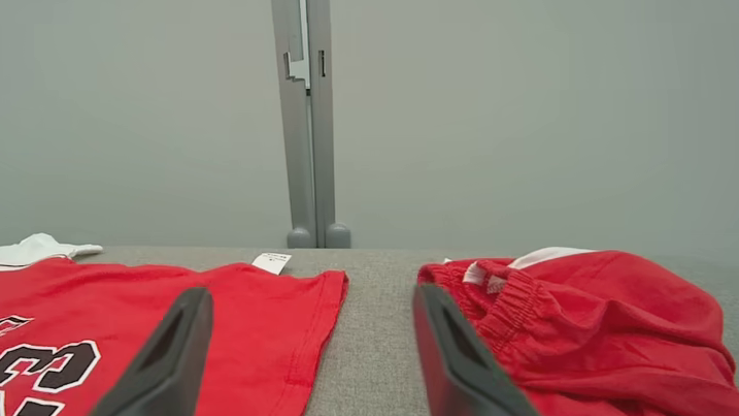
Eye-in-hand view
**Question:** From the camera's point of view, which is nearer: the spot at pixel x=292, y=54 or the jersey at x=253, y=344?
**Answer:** the jersey at x=253, y=344

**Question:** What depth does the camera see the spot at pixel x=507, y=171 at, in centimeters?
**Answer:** 69.5 centimeters

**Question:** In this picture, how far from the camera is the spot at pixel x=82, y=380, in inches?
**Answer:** 10.5 inches

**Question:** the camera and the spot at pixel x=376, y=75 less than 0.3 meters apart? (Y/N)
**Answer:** N

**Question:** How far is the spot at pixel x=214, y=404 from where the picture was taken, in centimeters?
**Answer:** 25.8 centimeters

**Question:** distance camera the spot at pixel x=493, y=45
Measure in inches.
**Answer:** 24.8 inches

